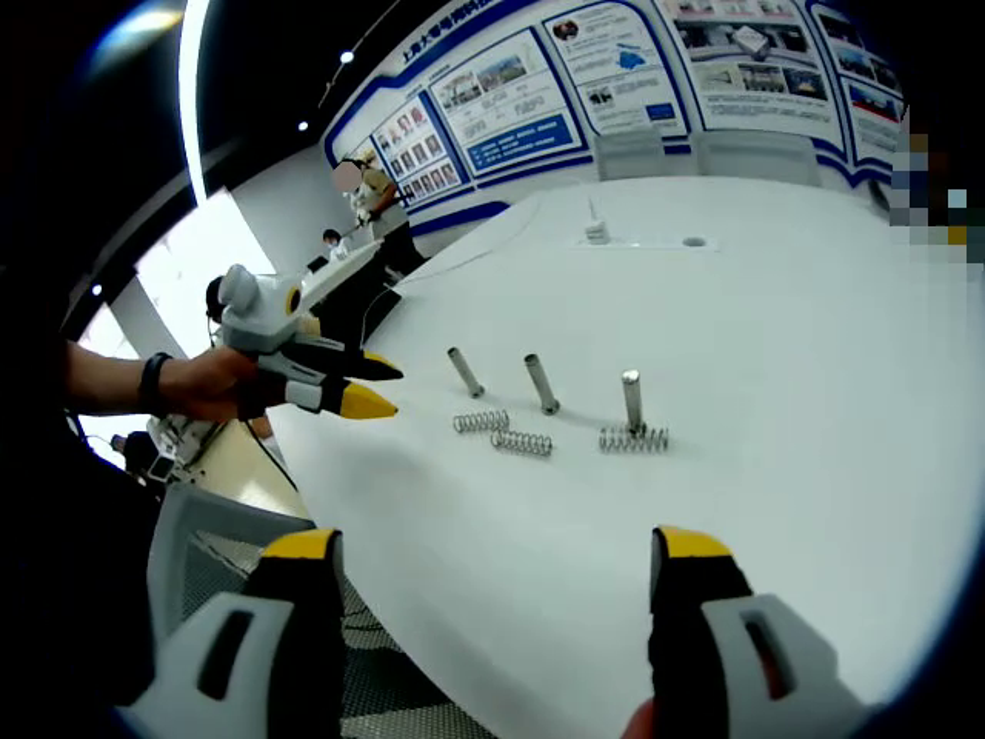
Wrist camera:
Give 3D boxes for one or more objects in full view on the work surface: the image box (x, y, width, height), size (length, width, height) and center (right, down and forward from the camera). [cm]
silver metal tube: [622, 370, 24, 64], [1.3, 0.6, 5.8], [9.9, 2.6, 20.9] cm
silver metal tube: [525, 354, 35, 62], [1.4, 1.3, 5.6], [4.2, 1.5, 26.3] cm

